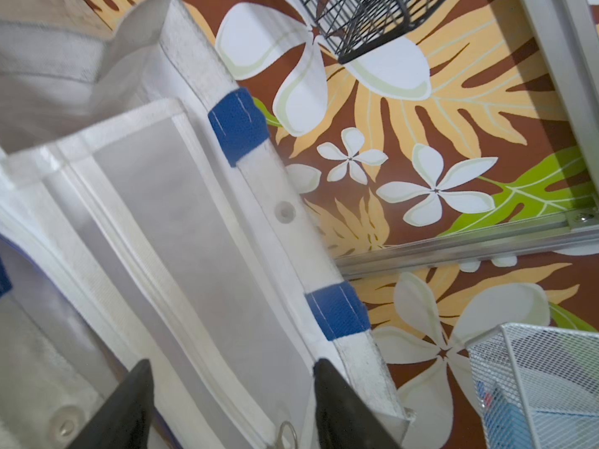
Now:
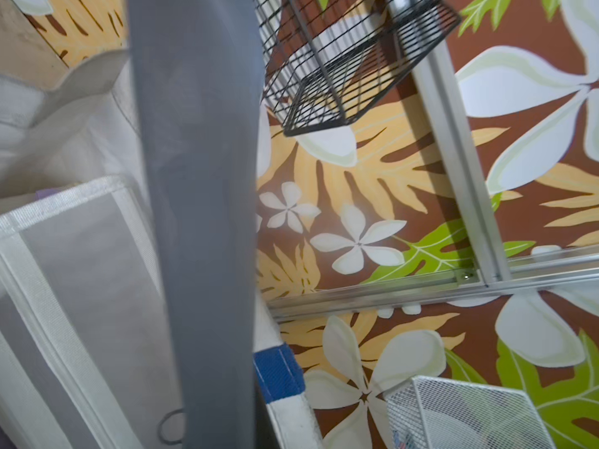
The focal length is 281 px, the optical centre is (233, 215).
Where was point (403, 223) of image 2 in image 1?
[493, 160]
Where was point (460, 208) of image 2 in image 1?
[576, 133]
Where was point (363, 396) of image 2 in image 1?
[442, 352]
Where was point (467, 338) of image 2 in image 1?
[582, 291]
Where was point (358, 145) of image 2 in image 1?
[432, 72]
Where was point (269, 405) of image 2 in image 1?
[332, 342]
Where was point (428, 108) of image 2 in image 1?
[529, 5]
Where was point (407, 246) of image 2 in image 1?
[499, 188]
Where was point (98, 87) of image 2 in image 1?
[147, 37]
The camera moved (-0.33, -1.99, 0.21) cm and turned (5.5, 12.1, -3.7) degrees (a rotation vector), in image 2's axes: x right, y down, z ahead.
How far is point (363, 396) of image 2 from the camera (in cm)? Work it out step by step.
Same point in image 1: (442, 352)
Lens distortion: small, but non-square pixels can throw off triangulation
Estimated depth ≈ 41.9 cm
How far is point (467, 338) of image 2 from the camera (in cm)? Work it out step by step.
Same point in image 1: (582, 291)
Lens distortion: small, but non-square pixels can throw off triangulation
Estimated depth ≈ 39.0 cm
